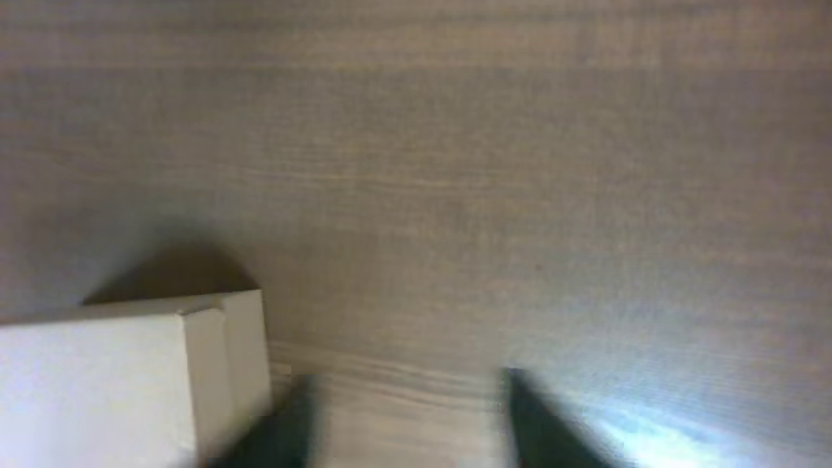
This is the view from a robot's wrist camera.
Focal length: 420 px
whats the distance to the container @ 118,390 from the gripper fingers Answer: ~27.0 centimetres
